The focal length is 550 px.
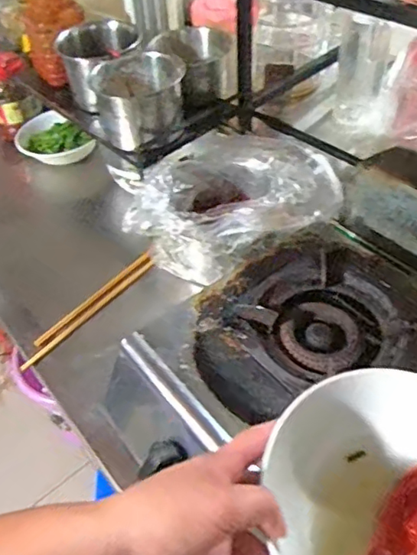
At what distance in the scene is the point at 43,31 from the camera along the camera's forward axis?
0.827 metres

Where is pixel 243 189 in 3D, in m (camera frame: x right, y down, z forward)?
(0.056, -0.140, 0.872)

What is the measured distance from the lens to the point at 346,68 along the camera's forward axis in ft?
3.313

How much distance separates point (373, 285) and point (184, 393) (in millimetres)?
249

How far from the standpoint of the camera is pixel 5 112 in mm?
1010

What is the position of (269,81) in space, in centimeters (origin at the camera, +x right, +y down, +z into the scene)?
(12.0, -38.1, 104.2)

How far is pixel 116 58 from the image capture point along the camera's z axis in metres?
0.764

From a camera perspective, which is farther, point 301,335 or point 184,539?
point 301,335

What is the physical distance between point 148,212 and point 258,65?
1.771ft

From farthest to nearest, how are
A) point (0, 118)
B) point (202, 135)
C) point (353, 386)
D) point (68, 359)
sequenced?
point (0, 118) → point (202, 135) → point (68, 359) → point (353, 386)

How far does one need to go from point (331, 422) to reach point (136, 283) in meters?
0.451

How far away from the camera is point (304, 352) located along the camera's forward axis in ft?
1.977

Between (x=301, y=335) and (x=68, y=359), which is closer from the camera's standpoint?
(x=301, y=335)

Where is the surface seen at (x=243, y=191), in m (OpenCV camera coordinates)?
(0.056, -0.138, 0.874)

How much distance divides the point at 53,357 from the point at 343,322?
1.210 ft

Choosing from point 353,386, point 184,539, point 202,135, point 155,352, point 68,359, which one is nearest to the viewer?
point 184,539

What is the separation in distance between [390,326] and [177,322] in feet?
0.734

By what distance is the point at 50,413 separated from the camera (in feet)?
4.064

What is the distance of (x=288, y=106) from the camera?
1.110 metres

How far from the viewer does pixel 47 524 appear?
0.322 meters

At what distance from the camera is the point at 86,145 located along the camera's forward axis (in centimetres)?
96.2

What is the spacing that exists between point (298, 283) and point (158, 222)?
0.195 metres

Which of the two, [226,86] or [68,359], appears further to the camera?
[226,86]
